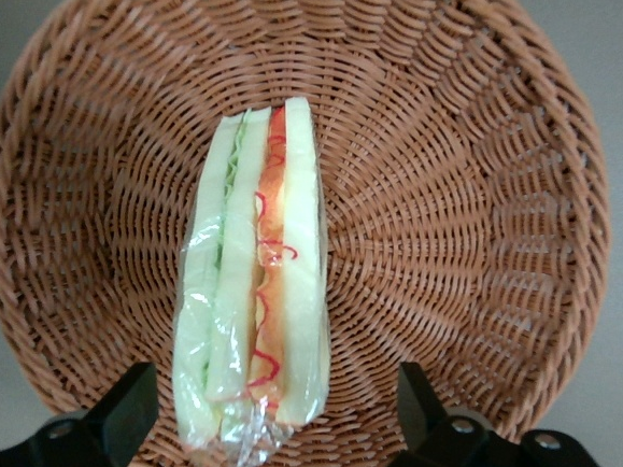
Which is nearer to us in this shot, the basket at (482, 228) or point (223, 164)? Point (223, 164).
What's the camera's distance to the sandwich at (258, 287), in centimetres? Roughly 15.3 cm.
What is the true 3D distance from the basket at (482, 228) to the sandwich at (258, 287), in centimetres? Roughly 13.9 cm.
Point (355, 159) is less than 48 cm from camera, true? Yes.
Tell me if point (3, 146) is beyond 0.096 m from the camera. Yes.
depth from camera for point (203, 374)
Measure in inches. Roughly 5.5 in.
